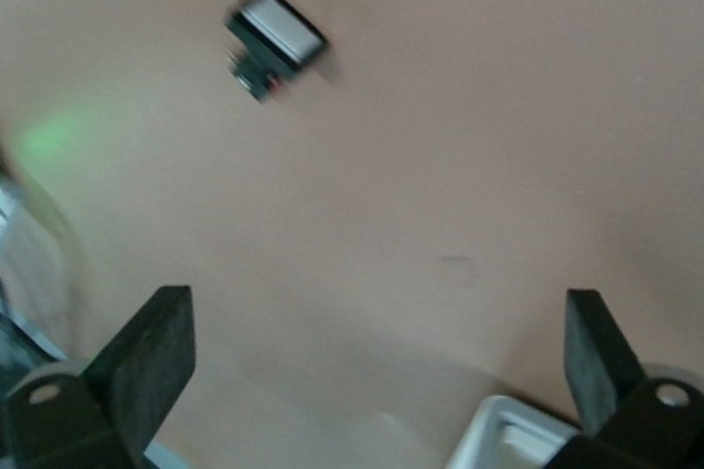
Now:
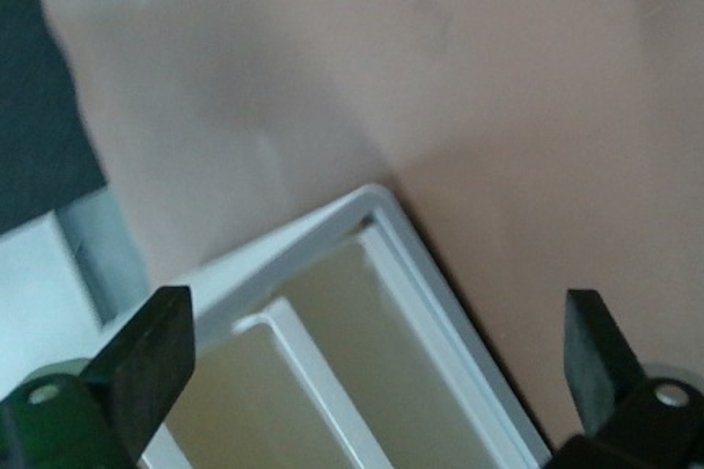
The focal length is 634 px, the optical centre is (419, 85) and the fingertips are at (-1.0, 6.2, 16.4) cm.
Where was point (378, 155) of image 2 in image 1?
[479, 373]
